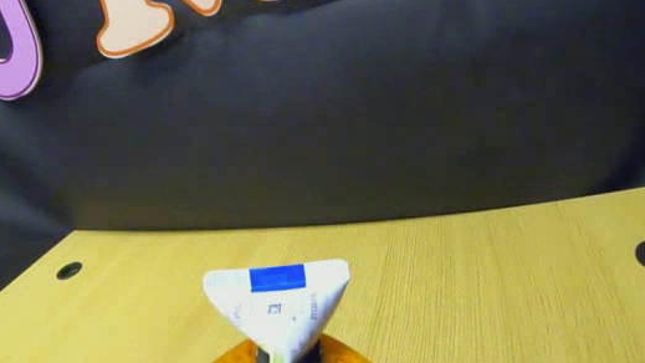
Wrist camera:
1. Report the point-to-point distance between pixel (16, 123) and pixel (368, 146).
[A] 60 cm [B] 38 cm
A
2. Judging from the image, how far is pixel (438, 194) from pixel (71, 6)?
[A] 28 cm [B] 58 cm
B
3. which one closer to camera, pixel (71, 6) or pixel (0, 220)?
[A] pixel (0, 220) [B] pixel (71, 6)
B
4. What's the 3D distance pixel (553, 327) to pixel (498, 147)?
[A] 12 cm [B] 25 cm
B
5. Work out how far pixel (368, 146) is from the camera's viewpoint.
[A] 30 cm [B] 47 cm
B
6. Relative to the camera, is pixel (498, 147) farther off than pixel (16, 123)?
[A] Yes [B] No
B
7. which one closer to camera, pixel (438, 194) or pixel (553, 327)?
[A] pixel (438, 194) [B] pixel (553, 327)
B
